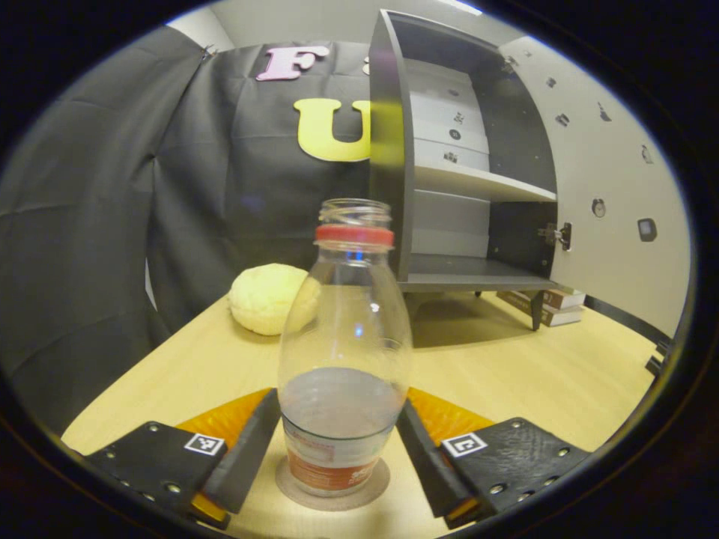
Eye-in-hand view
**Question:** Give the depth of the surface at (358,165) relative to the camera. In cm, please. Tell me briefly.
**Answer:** From the lens, the surface at (358,165) is about 69.3cm away.

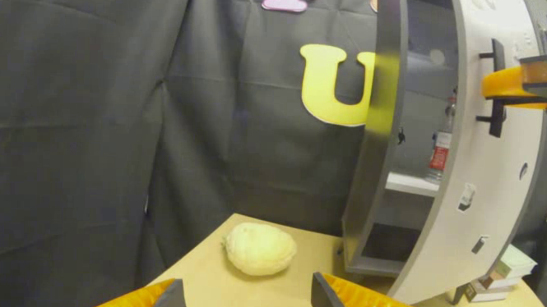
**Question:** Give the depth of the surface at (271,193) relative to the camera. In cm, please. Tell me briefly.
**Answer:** From the lens, the surface at (271,193) is about 95.7cm away.

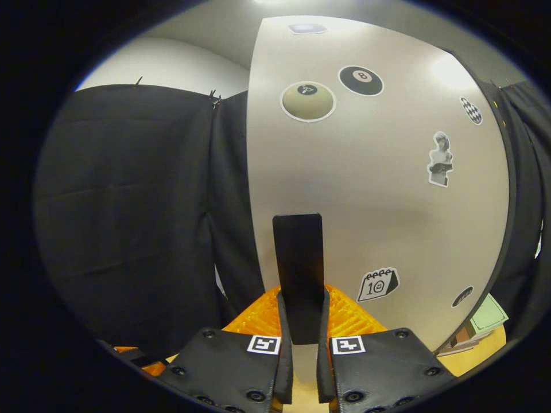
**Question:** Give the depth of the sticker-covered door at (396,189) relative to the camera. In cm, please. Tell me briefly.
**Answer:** From the lens, the sticker-covered door at (396,189) is about 12.7cm away.

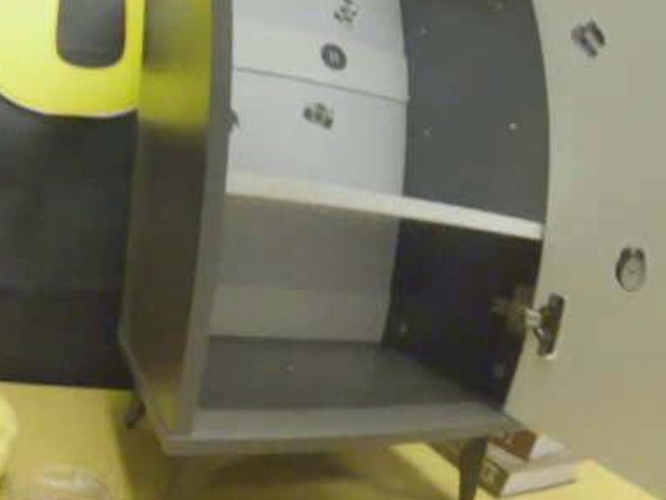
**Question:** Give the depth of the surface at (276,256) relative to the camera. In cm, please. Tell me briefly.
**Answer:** From the lens, the surface at (276,256) is about 70.4cm away.

